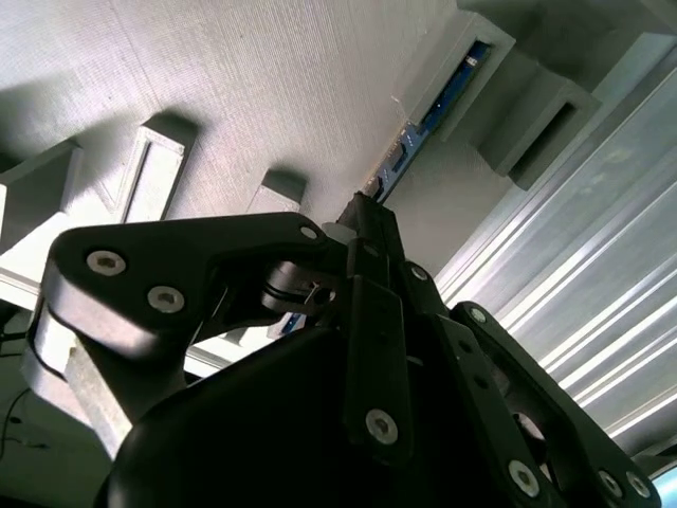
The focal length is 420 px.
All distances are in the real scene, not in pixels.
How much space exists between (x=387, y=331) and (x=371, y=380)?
0.016 m

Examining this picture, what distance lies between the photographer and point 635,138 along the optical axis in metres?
0.164

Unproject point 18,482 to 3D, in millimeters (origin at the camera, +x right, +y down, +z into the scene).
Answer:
(-1290, 937, 1681)

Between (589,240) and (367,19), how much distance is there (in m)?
0.138

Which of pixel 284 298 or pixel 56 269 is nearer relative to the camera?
pixel 56 269

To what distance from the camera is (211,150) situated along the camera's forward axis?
0.163m

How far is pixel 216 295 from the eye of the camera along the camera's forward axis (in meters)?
0.098

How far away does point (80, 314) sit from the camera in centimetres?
7.0

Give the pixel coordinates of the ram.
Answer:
(439, 101)

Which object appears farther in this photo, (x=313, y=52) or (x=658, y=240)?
(x=658, y=240)

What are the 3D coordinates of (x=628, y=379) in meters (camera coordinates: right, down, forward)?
(0.168, 0.074, 0.238)

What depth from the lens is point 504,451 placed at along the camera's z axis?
0.232ft

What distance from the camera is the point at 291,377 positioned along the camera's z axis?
2.96 inches

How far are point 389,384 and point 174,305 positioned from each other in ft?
0.135

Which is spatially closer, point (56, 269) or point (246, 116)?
point (56, 269)

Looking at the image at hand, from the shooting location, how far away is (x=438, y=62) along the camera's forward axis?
0.129m

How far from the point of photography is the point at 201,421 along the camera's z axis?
0.198ft

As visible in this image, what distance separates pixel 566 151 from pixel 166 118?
15.7cm
